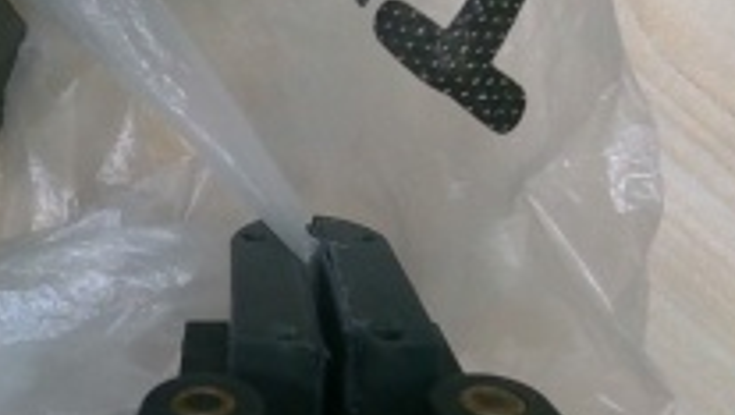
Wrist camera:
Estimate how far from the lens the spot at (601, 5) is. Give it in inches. 6 inches
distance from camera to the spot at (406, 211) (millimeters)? 127 millimeters
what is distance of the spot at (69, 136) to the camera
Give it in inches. 5 inches
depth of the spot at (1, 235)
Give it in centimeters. 12 centimeters
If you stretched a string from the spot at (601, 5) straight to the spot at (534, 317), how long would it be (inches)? 2 inches
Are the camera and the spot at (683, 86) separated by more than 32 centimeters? No
